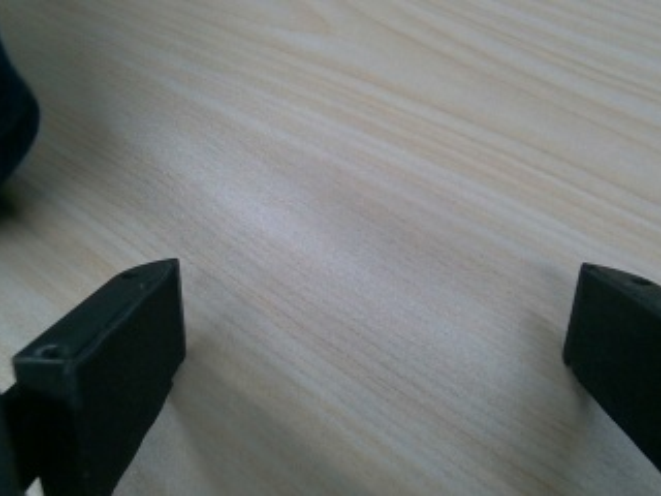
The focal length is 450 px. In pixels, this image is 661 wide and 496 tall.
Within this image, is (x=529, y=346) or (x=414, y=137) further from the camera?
(x=414, y=137)

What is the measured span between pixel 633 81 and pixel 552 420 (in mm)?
113

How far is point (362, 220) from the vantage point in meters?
0.118

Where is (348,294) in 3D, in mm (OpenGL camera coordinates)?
(4, -11, -108)

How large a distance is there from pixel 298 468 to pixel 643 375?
6.4cm

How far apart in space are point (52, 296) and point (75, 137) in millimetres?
50

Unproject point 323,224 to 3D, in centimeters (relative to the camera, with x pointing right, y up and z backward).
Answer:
(-0.2, 0.6, -11.8)

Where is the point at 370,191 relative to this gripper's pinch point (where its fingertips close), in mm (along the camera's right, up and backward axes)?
(2, 22, -10)

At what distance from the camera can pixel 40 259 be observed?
0.113m

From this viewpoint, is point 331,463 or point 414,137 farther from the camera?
point 414,137

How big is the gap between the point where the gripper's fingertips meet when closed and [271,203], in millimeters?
32

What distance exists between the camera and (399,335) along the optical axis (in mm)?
103

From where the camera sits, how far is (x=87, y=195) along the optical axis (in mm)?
122

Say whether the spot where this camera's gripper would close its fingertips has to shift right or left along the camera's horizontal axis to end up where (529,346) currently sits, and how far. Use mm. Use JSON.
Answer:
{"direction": "right", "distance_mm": 37}

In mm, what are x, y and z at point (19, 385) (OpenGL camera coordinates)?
(-37, -17, -54)

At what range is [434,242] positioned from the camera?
0.115m

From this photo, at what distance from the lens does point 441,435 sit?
0.093m

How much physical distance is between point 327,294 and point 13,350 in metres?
0.073

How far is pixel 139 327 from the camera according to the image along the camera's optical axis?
0.221 ft

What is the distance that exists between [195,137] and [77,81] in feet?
0.154

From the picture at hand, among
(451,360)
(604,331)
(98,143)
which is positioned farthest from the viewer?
(98,143)

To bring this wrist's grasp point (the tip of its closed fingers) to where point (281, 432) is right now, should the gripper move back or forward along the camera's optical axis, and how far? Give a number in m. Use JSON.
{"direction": "back", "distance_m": 0.019}

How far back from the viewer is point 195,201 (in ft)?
0.396

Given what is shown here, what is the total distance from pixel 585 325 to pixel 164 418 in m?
0.086

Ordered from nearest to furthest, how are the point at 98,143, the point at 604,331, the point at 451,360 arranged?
the point at 604,331 < the point at 451,360 < the point at 98,143

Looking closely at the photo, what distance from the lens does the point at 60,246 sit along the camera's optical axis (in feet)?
0.375
